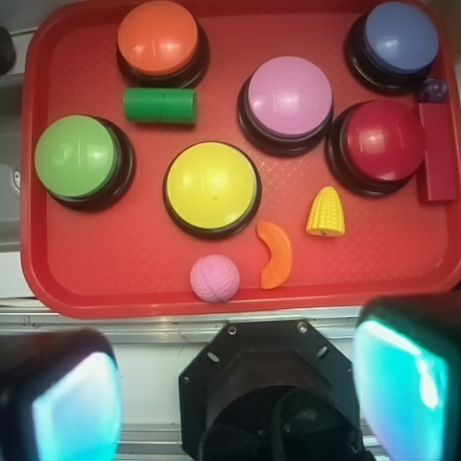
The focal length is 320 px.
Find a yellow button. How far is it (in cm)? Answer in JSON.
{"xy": [210, 185], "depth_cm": 26.1}
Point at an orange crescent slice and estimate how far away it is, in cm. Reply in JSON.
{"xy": [276, 254], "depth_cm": 27.6}
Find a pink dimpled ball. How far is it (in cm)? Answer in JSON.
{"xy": [214, 279], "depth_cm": 25.8}
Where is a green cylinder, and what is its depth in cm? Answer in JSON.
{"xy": [159, 107], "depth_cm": 27.5}
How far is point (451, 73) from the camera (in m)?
0.29
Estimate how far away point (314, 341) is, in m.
0.27
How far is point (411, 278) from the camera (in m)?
0.29
